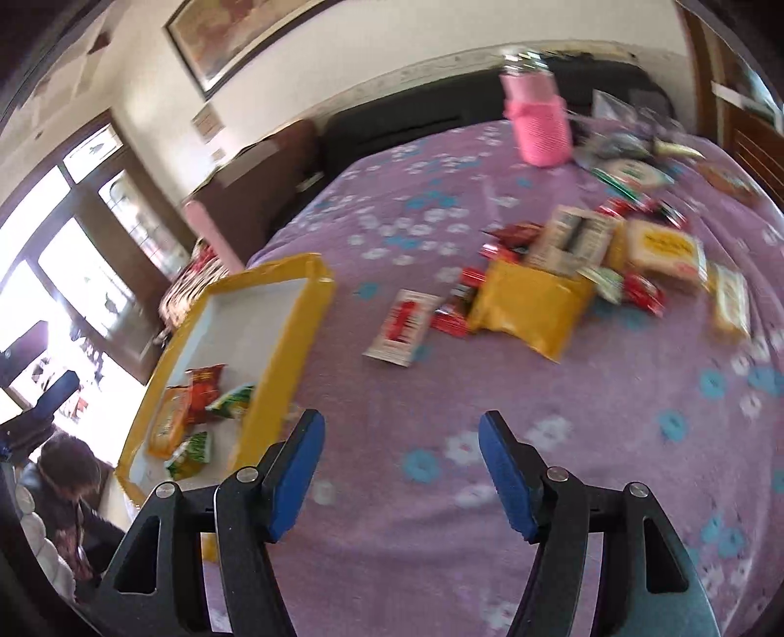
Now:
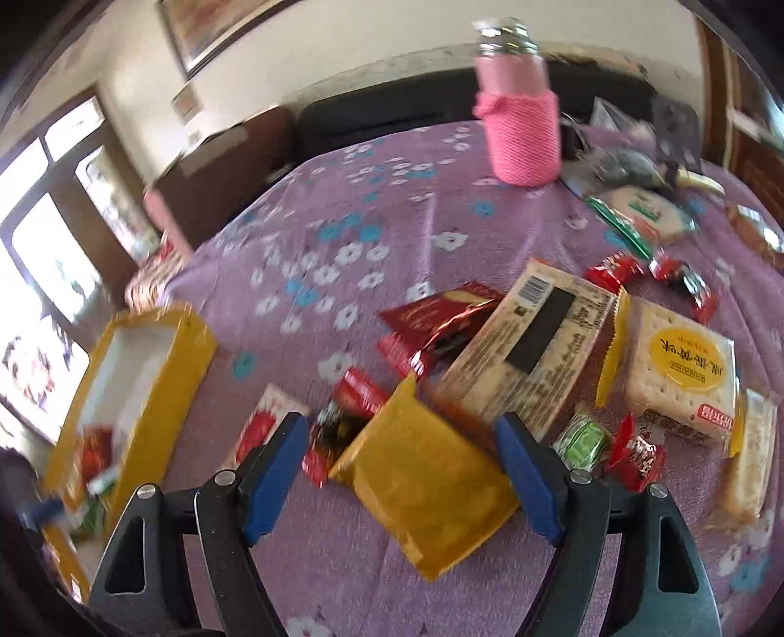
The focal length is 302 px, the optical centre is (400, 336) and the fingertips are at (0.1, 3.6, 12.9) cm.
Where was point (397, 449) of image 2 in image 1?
[516, 283]
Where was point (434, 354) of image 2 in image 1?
[518, 252]
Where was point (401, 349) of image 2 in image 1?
[497, 251]
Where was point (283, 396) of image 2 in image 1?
[417, 293]
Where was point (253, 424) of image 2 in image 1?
[398, 310]
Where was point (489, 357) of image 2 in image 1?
[551, 248]
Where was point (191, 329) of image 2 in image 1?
[320, 267]
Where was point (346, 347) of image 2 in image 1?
[453, 264]
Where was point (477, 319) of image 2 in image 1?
[536, 235]
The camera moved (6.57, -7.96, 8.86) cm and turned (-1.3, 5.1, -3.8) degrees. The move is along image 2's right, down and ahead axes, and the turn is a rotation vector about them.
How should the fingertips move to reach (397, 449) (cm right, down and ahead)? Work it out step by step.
Same point in image 1: (516, 283)
Lens distortion: small
With the camera's turn undone = (516, 283) rotated by (1.3, -5.1, 3.8) degrees = (490, 284)
Disparity in y = 284 - 449 = -165 px
Pixels from centre = 284 - 336 = -52 px
Depth = (focal length * move down - pixels from centre * move ahead) / disparity = (302 * (-7.96) - (-52) * 8.86) / (-165) = (-2403.92 - (-460.72)) / (-165) = -1943.2 / (-165) = 11.8 cm
Right of the camera: about -0.1 cm
Down from the camera: about 4.6 cm
From the fingertips = (right, down, depth) - fingertips = (-0.1, 4.6, 11.8) - (0.1, 3.6, 12.9) = (-0.2, 1.0, -1.1) cm
Would closing now pinch that exact spot? yes
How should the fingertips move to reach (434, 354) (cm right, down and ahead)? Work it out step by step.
Same point in image 1: (518, 252)
Lens distortion: too large to triangulate
Depth: about 15.3 cm
Right of the camera = (x - centre x) * depth / focal length = (434 - 400) * 15.3 / 302 = 1.7 cm
Down from the camera = (y - centre y) * depth / focal length = (354 - 336) * 15.3 / 302 = 0.9 cm
From the fingertips = (right, down, depth) - fingertips = (1.7, 0.9, 15.3) - (0.1, 3.6, 12.9) = (1.6, -2.7, 2.4) cm
Would closing now pinch that exact spot? no
